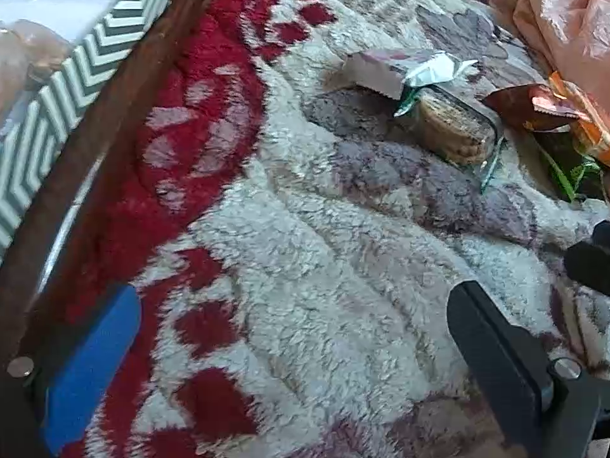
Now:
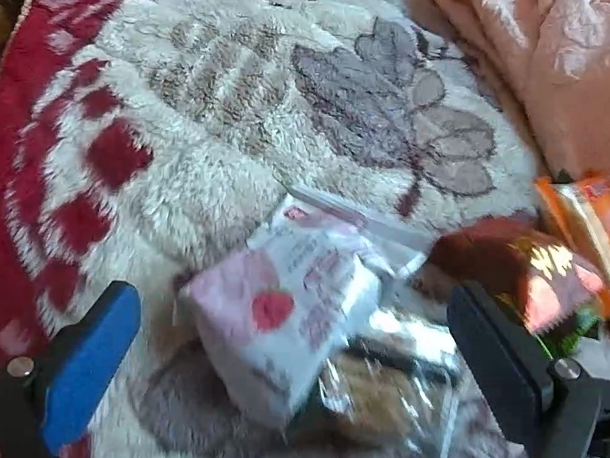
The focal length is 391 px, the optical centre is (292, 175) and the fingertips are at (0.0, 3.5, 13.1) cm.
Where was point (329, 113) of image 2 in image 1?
[434, 34]
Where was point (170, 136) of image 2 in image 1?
[348, 15]
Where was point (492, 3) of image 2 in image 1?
[547, 16]
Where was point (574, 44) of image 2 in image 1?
[599, 42]
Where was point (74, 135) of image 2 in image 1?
[290, 3]
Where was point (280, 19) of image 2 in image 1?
out of view
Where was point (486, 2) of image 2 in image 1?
[543, 15]
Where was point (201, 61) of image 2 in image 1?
out of view
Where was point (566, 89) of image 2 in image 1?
[591, 66]
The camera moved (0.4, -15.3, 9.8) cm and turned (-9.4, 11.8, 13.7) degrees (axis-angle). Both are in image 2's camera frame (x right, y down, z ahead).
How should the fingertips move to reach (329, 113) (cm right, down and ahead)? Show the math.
Same point in image 1: (434, 34)
Lens distortion: too large to triangulate
Depth by eye ~ 19.2 cm
Right of the camera = (x - centre x) * depth / focal length = (329 - 292) * 19.2 / 391 = 1.8 cm
Down from the camera = (y - centre y) * depth / focal length = (113 - 175) * 19.2 / 391 = -3.0 cm
Offset = (right, down, depth) - fingertips = (1.8, -3.0, 19.2) - (0.0, 3.5, 13.1) = (1.8, -6.5, 6.1) cm
Between the fingers? no
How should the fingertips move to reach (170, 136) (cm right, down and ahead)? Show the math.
Same point in image 1: (348, 15)
Lens distortion: too large to triangulate
Depth by eye ~ 16.6 cm
Right of the camera ~ -5.4 cm
Down from the camera ~ -1.7 cm
Offset = (right, down, depth) - fingertips = (-5.4, -1.7, 16.6) - (0.0, 3.5, 13.1) = (-5.4, -5.2, 3.5) cm
Between the fingers? no
